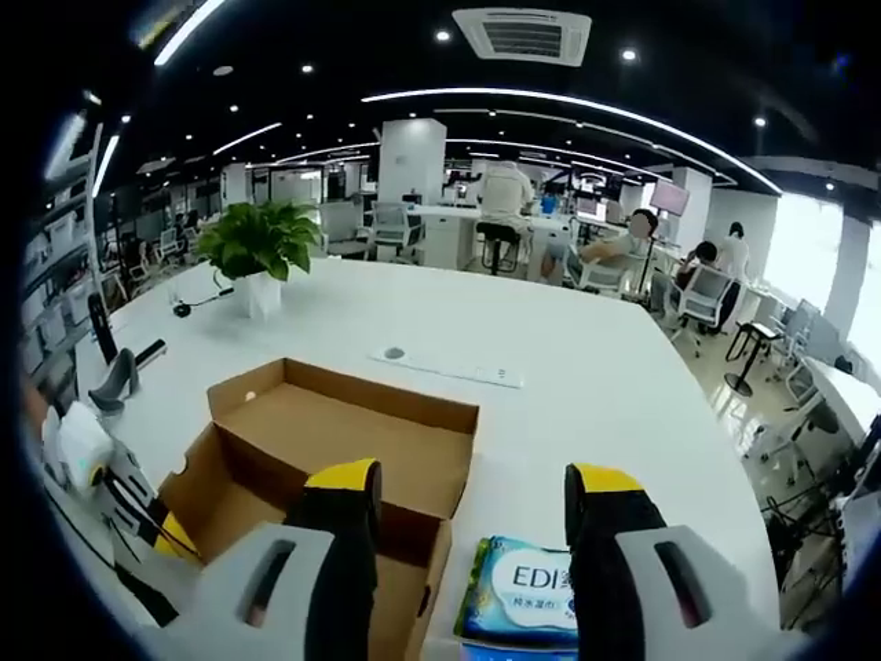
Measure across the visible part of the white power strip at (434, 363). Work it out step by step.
Real size ≈ 28.8 cm
Edge pixels: (375, 352), (524, 382)
Size in pixels = √((524 - 375)² + (382 - 352)²) = 152 px
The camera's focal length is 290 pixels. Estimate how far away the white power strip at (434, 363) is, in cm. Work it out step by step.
Distance = focal length · real size / size in pixels = 290 · 28.8 / 152 = 54.9 cm
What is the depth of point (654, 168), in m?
4.202
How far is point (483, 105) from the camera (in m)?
3.729
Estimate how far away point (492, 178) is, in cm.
228.2
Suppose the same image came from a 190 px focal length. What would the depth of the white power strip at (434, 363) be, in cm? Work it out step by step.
Distance = focal length · real size / size in pixels = 190 · 28.8 / 152 = 36.0 cm
